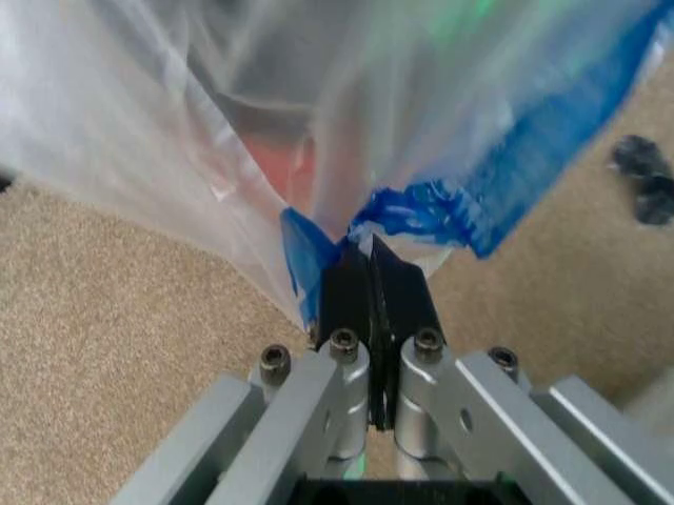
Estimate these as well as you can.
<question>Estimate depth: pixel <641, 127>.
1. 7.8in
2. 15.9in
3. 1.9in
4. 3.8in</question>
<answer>2. 15.9in</answer>
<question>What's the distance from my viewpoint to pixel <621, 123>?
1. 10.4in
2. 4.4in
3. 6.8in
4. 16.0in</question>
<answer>4. 16.0in</answer>
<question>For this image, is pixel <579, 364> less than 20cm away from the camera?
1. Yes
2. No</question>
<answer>2. No</answer>
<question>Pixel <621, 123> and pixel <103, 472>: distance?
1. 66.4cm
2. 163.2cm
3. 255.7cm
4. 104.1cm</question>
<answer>1. 66.4cm</answer>
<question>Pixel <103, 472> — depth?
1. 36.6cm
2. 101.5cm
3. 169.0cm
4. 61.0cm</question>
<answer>1. 36.6cm</answer>
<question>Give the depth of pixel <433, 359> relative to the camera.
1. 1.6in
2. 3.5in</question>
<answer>2. 3.5in</answer>
